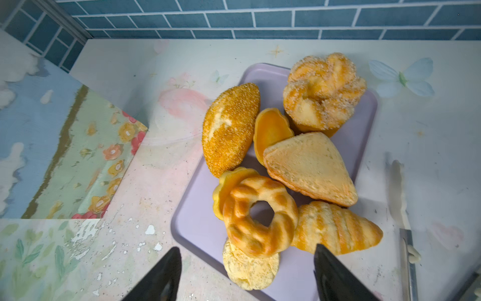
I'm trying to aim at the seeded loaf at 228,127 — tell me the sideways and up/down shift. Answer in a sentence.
Lining up the fingers on the seeded loaf at 228,127 means moving them 0.9 in to the left and 0.1 in up.

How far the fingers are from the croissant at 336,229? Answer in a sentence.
The Euclidean distance from the gripper fingertips to the croissant at 336,229 is 7.1 in.

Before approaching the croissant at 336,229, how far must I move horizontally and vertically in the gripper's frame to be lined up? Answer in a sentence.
The alignment correction needed for the croissant at 336,229 in the gripper's own frame is 4.8 in to the right and 3.6 in down.

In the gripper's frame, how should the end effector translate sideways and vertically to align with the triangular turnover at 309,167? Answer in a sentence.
To center the triangular turnover at 309,167 on the tool axis, the gripper moves 4.0 in to the right and 1.6 in down.

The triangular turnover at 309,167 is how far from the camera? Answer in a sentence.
The triangular turnover at 309,167 has a depth from the camera of 10.1 in.

